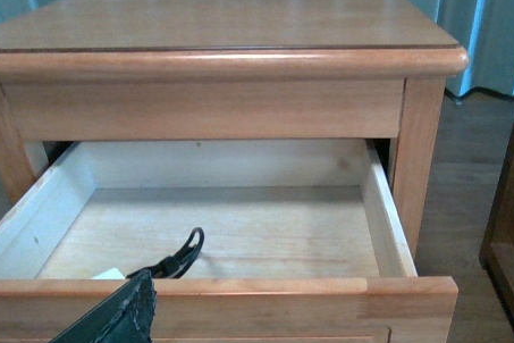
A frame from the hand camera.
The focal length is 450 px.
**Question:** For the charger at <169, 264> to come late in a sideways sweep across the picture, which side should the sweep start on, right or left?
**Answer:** Right

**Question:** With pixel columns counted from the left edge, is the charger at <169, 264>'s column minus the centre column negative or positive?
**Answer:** Negative

